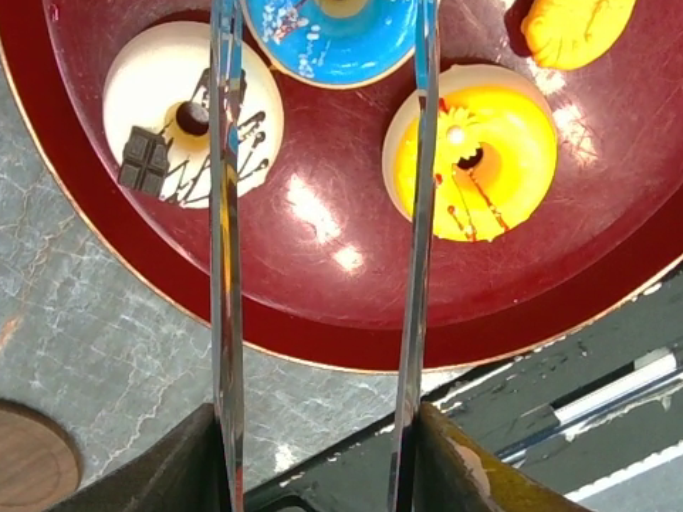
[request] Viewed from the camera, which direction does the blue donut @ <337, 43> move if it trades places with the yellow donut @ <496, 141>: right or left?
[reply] Right
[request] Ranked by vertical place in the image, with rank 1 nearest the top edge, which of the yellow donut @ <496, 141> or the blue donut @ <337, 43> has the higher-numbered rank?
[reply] The yellow donut
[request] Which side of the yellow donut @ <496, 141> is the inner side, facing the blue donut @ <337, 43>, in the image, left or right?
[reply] Left
